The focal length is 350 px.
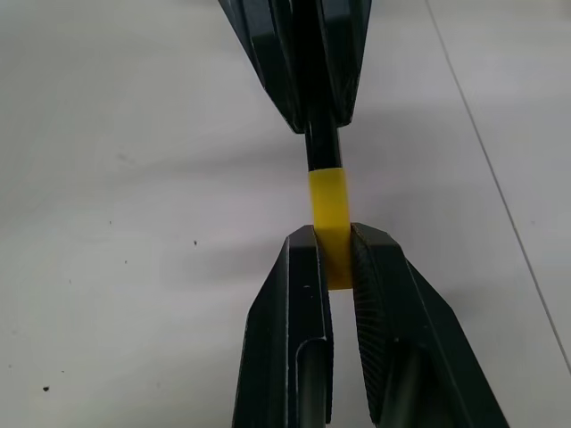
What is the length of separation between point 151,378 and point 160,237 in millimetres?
57

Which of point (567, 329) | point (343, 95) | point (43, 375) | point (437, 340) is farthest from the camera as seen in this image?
point (567, 329)

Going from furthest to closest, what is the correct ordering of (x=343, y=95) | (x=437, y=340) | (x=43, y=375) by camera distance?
(x=43, y=375), (x=343, y=95), (x=437, y=340)

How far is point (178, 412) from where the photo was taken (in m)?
0.134

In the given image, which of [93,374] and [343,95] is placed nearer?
[343,95]

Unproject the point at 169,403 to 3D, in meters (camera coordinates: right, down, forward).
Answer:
(-0.043, 0.073, 0.135)

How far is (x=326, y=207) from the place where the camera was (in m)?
0.092

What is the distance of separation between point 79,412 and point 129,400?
0.017 meters

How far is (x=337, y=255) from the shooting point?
0.302ft

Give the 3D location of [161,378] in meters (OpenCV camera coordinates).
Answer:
(-0.047, 0.065, 0.137)

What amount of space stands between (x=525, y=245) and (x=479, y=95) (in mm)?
104

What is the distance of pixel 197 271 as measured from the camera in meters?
0.154

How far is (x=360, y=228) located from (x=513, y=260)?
0.532 ft

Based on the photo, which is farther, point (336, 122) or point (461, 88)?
point (461, 88)

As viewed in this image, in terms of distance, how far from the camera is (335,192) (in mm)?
92

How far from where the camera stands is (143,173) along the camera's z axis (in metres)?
0.163

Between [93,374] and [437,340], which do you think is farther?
[93,374]

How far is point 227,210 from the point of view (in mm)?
166

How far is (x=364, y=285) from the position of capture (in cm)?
7.6

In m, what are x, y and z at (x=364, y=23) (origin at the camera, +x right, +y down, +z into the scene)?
(0.019, -0.043, 0.078)

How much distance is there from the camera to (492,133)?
229mm

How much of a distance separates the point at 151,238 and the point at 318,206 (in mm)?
92

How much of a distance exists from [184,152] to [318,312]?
129 mm
